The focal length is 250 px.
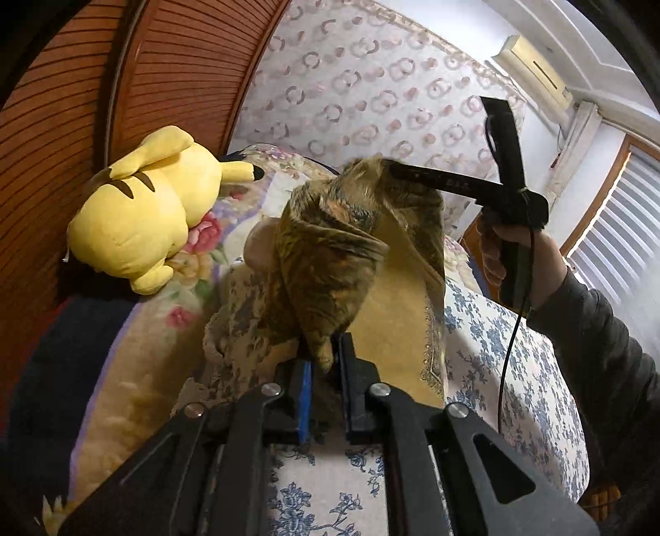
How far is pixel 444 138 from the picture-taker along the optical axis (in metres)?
1.681

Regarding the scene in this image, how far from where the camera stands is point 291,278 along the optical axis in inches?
4.57

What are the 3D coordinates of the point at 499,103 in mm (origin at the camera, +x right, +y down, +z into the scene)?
(158, -158, 152)

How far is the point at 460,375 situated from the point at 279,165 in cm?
107.4

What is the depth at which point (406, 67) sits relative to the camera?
134.9 cm

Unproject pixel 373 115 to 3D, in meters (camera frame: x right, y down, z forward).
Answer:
(0.343, -1.204, 1.628)

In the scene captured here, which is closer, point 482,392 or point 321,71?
point 482,392

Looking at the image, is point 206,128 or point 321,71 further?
point 321,71

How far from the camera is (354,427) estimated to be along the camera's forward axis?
0.209 ft

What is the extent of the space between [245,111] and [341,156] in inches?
33.83

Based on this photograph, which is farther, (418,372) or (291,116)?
(291,116)

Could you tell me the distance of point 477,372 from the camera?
0.832 ft

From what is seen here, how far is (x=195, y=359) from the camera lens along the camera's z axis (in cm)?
35.6

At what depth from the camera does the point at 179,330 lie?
14.76 inches

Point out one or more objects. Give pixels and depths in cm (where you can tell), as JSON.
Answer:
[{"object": "bed", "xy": [540, 391]}, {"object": "yellow plush toy", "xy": [144, 210], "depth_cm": 33.0}, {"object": "dark sleeve", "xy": [594, 351]}, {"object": "gold patterned cloth", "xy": [330, 264]}]

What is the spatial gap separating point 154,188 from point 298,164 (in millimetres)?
894

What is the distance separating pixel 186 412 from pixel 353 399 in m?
0.054

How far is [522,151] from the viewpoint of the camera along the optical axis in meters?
1.591
